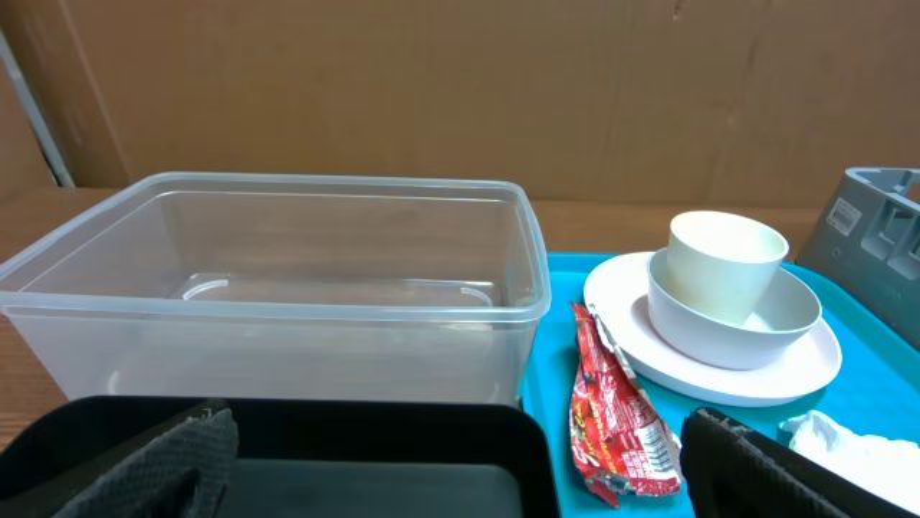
Operator: Pushing the white tissue away from the red wrapper: right or left, camera view?
Robot: right
Operator: In the camera image, which way does the gripper travel when it goes straight from the red wrapper over to the white tissue: right or left?
Robot: right
